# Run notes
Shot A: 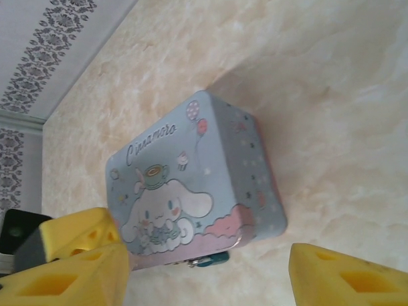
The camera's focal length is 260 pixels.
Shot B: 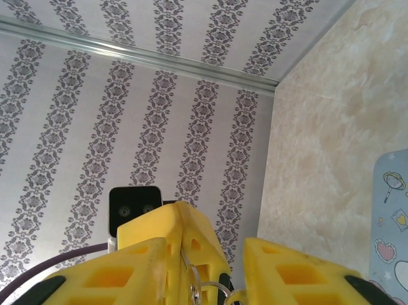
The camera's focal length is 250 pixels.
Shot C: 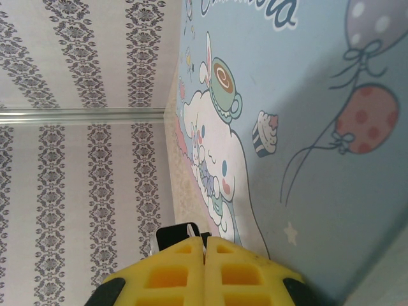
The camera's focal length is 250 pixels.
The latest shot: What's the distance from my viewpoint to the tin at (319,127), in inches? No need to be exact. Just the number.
2
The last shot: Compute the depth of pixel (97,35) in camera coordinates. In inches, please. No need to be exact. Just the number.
20
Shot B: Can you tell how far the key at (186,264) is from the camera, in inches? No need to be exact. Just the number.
4
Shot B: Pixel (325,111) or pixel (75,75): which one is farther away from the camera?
pixel (75,75)
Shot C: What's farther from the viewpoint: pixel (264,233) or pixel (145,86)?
pixel (145,86)
